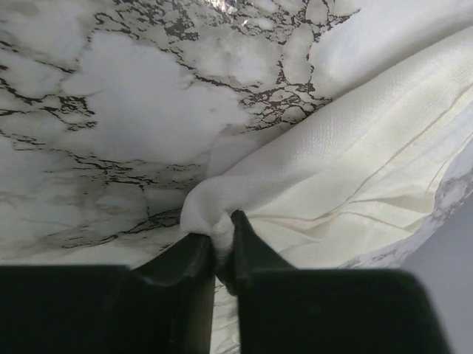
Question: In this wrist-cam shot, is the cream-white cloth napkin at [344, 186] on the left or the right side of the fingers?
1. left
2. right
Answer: 2

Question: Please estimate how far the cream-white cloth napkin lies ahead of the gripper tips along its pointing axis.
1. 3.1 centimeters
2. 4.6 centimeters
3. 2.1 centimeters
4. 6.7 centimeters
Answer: 2

